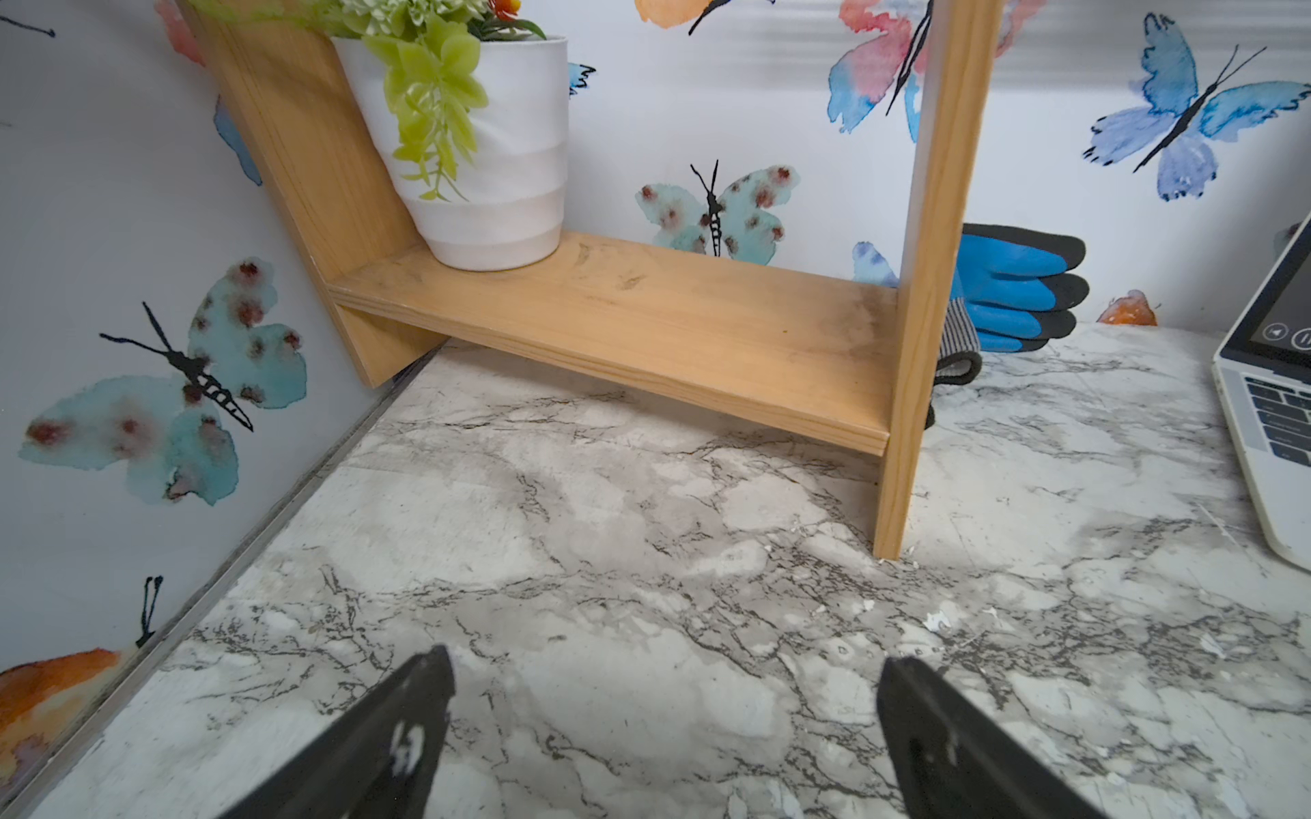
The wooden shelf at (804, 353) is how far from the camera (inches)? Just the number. 9.4
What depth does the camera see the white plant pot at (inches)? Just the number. 11.8
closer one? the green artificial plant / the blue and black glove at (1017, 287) green artificial plant
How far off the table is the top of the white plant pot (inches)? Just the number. 7.6
